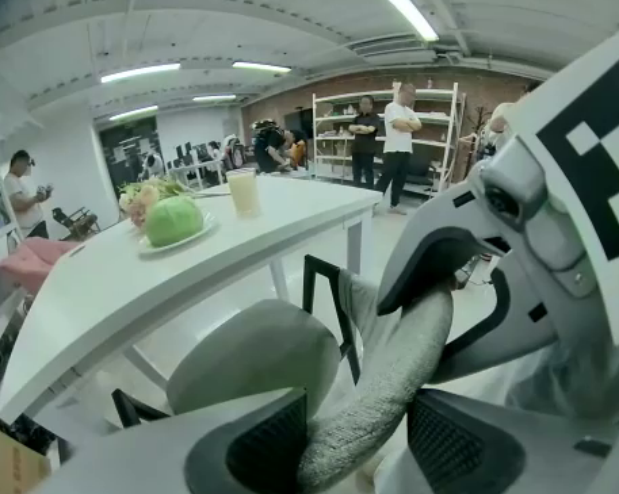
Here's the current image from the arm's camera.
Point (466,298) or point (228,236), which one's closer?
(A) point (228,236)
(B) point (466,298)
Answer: A
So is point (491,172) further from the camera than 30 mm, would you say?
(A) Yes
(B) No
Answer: A
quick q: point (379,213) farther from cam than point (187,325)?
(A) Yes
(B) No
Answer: A
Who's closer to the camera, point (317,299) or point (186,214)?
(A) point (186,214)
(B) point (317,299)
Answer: A
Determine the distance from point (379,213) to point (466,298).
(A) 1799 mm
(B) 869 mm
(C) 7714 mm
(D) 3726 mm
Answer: A
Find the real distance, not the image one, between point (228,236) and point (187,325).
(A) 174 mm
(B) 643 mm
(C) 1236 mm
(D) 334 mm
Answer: C
